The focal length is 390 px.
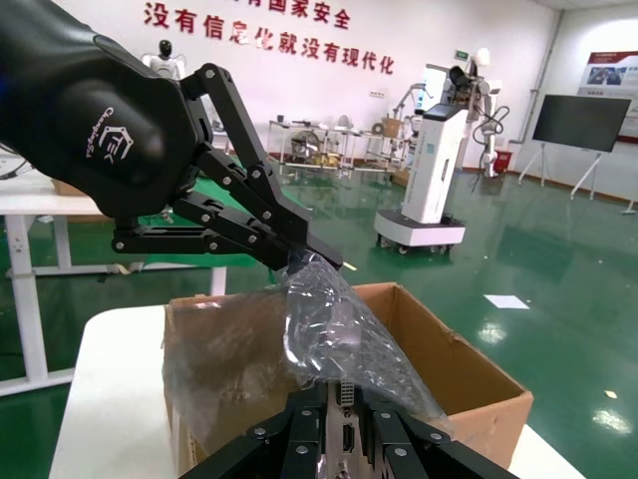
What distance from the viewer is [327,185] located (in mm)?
5193

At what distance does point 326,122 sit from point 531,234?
318.6 cm

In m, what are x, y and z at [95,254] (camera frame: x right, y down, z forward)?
(-1.455, 0.083, 2.497)

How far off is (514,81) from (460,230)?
4657 mm

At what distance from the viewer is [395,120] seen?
566.3 cm

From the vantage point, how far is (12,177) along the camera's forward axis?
1350mm

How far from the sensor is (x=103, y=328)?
0.648 metres

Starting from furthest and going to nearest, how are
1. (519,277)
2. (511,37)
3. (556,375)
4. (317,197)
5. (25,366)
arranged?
(511,37), (317,197), (519,277), (556,375), (25,366)

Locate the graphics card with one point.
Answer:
(344, 420)

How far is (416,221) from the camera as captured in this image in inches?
124.25

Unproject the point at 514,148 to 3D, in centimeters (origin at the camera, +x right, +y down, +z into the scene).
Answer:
(347.3, -168.3, 695.7)

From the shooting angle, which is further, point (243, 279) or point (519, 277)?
point (519, 277)

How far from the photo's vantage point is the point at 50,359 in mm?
1577

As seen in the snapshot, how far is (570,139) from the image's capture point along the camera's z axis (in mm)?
6137

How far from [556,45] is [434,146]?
5244 millimetres

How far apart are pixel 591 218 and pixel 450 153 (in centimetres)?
349.1

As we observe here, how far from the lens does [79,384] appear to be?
1.735 ft

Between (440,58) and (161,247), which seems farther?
(440,58)
